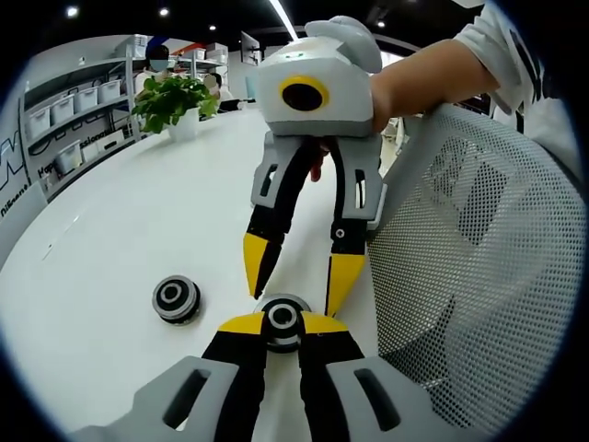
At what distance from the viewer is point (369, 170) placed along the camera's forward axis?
0.381 ft

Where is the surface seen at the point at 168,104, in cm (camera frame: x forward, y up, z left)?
(51.4, 44.2, 44.8)

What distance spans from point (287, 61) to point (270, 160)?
80 millimetres

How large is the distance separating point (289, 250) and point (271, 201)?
0.07 metres

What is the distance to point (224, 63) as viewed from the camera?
9.647 ft

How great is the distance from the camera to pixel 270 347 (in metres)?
0.11

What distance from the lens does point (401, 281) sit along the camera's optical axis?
171 millimetres

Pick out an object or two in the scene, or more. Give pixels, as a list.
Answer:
- rubber ring (279, 345)

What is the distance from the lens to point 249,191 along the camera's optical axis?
29.2cm

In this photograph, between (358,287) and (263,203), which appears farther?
(358,287)

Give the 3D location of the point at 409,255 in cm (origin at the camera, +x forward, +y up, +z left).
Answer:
(17.7, -3.3, -12.5)

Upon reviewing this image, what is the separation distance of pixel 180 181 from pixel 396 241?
0.37 meters

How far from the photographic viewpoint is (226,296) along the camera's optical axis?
0.501ft

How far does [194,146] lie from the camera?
53.8cm

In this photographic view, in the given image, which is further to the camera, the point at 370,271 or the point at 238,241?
the point at 238,241

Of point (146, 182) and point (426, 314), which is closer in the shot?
point (426, 314)

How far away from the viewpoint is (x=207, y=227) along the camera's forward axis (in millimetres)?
223
